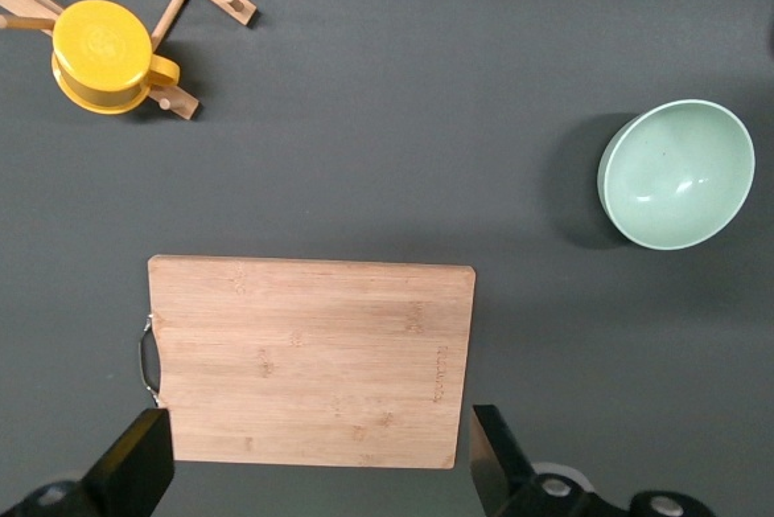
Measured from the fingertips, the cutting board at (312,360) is 38.7 centimeters away.
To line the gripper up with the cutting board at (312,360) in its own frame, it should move 3.6 centimeters to the left and 9.2 centimeters down.
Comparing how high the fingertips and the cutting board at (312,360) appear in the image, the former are lower.
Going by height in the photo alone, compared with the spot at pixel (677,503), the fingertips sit higher.
